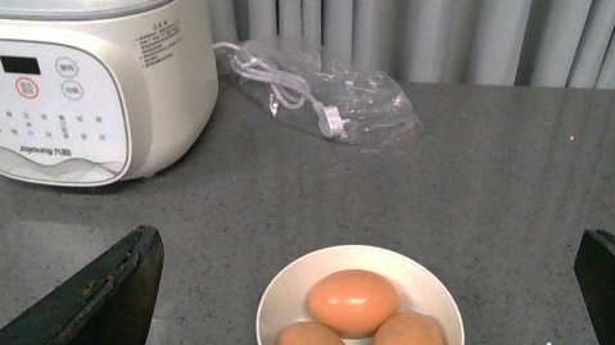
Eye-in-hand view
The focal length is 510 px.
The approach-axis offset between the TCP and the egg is 13.8 cm.
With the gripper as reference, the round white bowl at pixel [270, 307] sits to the left.
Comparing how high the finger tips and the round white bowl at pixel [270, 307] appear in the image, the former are higher.
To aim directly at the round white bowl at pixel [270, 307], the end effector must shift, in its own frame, down.
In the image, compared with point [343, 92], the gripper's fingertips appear lower.
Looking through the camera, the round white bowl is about 30.3 cm away.
